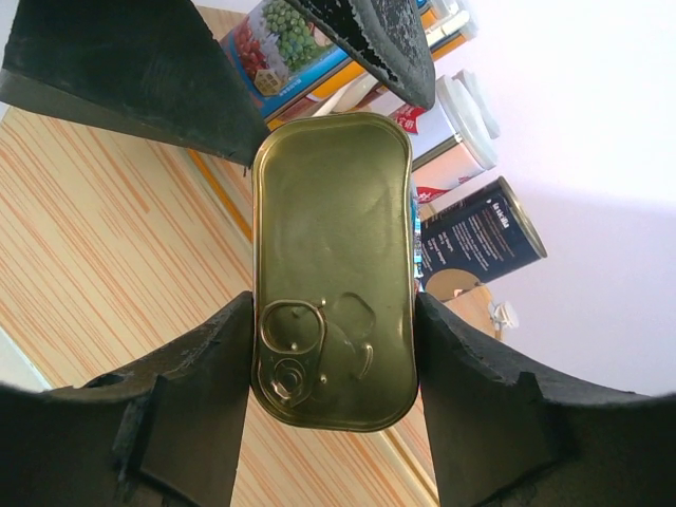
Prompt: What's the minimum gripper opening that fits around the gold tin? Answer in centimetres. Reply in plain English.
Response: To grasp the gold tin, the gripper must open about 5.1 centimeters.

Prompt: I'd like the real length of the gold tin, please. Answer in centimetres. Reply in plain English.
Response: The overall length of the gold tin works out to 10.0 centimeters.

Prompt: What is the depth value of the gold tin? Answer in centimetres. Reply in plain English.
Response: The gold tin has a depth from the camera of 12.3 centimeters.

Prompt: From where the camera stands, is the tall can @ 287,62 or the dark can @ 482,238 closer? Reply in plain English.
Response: Depth-wise, of the tall can @ 287,62 and the dark can @ 482,238, the nearer is the tall can.

